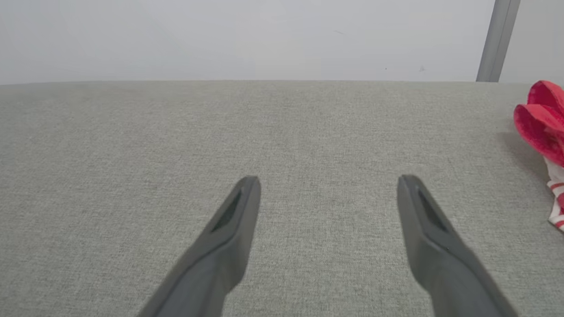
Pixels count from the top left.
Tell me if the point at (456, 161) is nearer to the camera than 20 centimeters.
no
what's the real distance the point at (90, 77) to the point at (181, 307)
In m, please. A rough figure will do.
0.68 meters
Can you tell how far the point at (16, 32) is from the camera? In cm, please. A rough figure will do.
59 centimeters
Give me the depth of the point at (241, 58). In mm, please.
603 millimeters
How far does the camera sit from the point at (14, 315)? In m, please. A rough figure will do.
0.21 meters
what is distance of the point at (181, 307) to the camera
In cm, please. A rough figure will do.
7 centimeters
